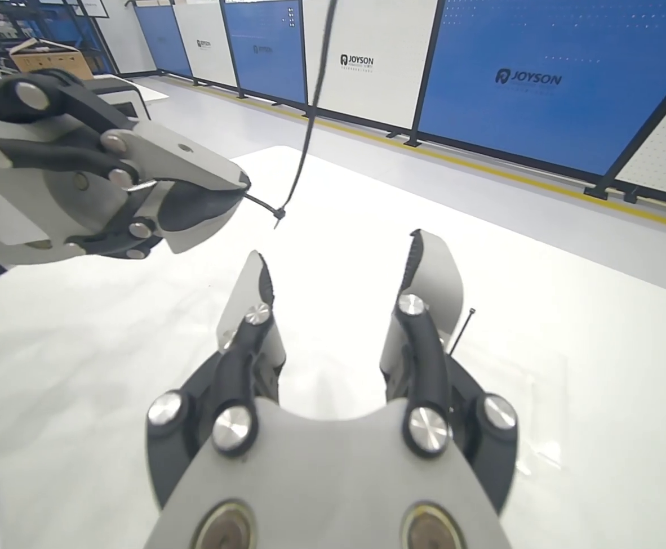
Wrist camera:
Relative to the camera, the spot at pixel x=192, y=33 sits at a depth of 3094mm.
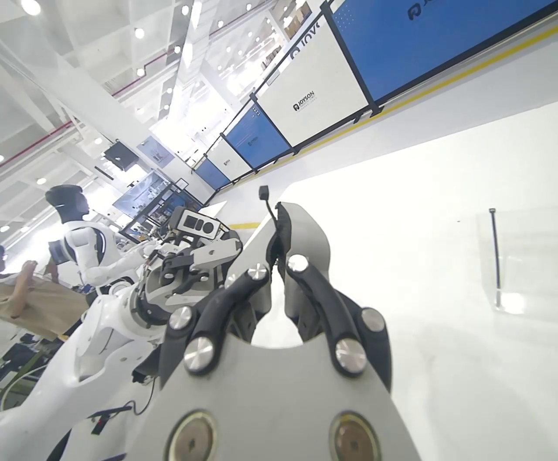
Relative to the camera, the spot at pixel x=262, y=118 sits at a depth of 3019mm.
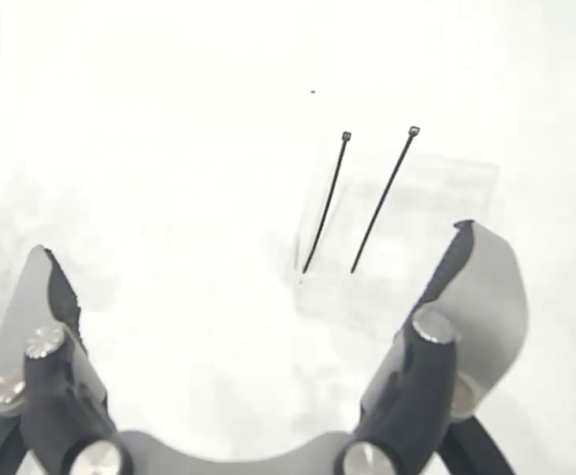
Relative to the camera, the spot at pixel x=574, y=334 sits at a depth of 219mm.
